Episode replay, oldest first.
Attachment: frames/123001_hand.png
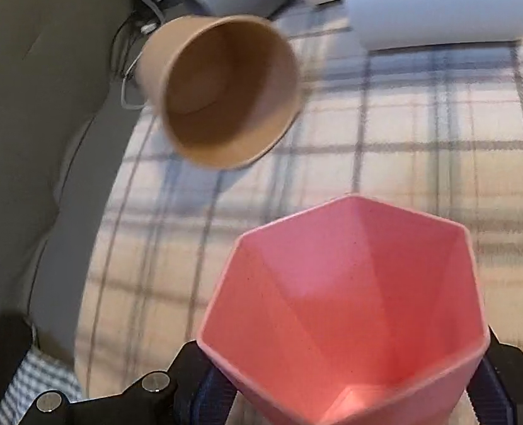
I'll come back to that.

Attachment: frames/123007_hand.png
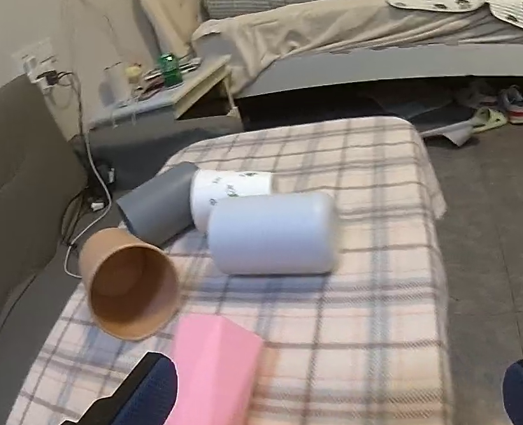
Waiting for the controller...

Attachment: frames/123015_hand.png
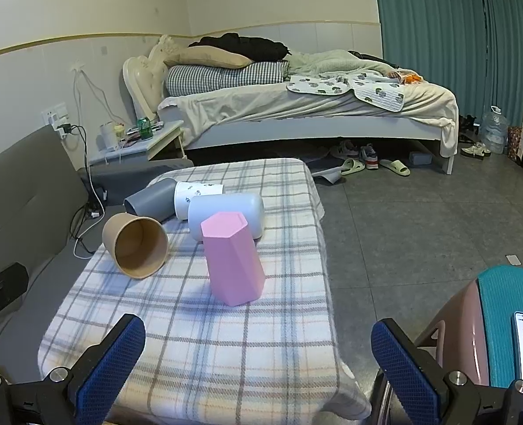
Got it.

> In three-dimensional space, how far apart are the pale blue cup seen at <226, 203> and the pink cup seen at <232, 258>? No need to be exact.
5 inches.
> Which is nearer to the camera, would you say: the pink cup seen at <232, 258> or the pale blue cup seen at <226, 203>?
The pink cup.
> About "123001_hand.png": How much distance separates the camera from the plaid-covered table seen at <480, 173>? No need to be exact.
7 inches.
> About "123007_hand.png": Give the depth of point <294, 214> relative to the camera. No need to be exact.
12 inches.
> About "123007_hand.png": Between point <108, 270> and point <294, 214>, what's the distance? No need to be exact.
8 inches.
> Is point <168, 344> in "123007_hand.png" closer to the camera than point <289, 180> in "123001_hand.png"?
Nope.
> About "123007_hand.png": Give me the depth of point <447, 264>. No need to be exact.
37 inches.
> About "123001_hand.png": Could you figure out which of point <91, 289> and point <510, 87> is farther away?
Point <91, 289>.
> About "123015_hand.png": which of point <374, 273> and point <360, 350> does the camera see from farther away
Point <374, 273>.
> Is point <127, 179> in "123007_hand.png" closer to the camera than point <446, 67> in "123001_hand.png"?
Nope.
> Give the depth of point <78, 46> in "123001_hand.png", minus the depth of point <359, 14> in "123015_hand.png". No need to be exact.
-58 inches.
